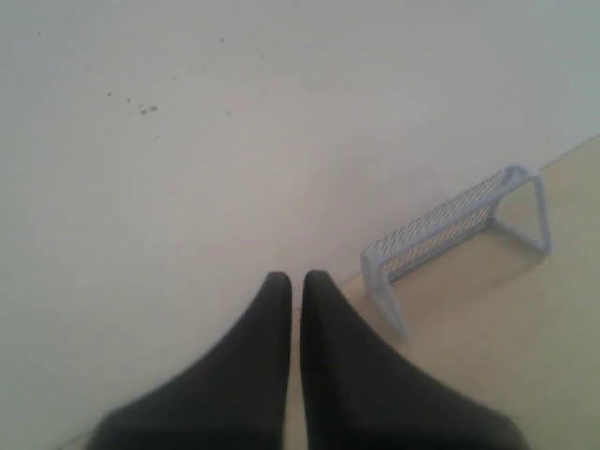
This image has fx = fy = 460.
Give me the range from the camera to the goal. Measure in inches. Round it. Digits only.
18

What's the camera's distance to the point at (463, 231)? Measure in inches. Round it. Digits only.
24

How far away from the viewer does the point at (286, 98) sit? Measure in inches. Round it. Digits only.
19

